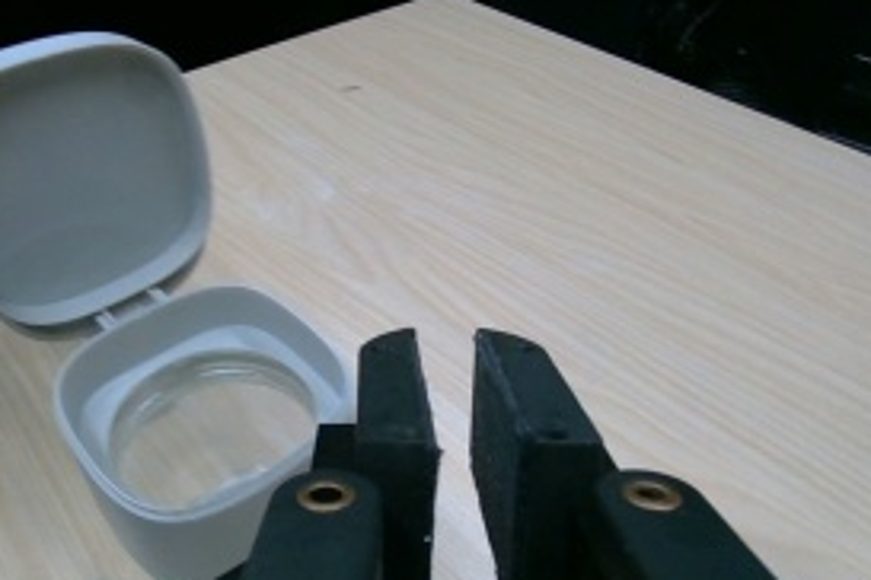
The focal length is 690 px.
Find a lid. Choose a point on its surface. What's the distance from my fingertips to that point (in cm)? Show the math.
Where the fingertips would meet: at (439, 397), depth ~ 11.2 cm
Lid: at (55, 132), depth ~ 18.1 cm
Forward = object depth - fingertip depth = 18.1 - 11.2 = 6.9 cm
Right of the fingertips ~ -9.5 cm
Down from the fingertips ~ -6.4 cm
Straight-line distance = sqrt(forward**2 + right**2 + down**2) = sqrt(6.9**2 + (-9.5)**2 + (-6.4)**2) = 13.4 cm
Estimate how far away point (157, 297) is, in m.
0.220
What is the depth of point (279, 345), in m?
0.225
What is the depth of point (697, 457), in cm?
30.4
